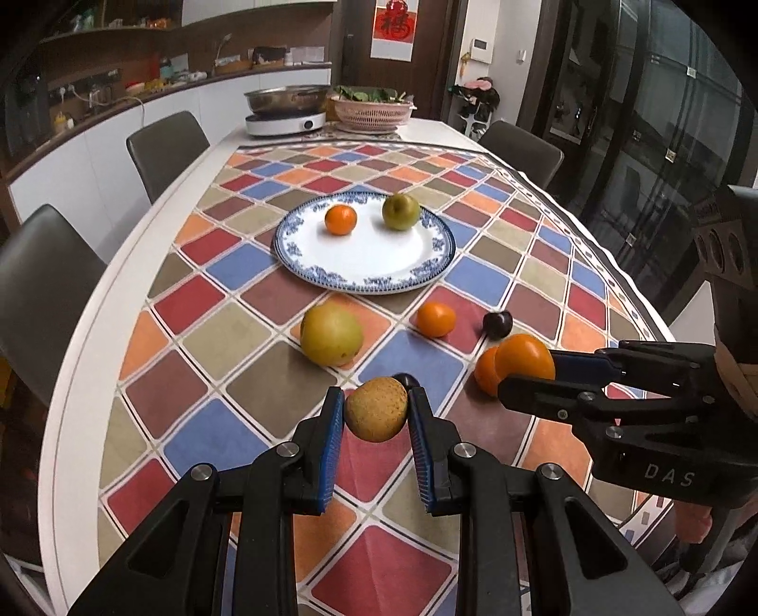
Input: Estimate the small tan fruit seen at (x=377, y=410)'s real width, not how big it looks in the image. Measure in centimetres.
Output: ~2.4 centimetres.
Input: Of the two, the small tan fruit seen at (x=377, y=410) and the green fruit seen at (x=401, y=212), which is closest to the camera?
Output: The small tan fruit.
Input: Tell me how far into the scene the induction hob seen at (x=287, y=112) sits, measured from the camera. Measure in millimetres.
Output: ~628 millimetres.
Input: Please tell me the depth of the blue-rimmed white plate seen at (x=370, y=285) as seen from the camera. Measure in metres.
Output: ~0.280 metres.
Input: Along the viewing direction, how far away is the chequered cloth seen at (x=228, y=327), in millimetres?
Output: ~246 millimetres.
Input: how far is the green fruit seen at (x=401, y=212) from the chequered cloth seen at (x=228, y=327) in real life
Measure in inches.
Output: ~9.3 inches.
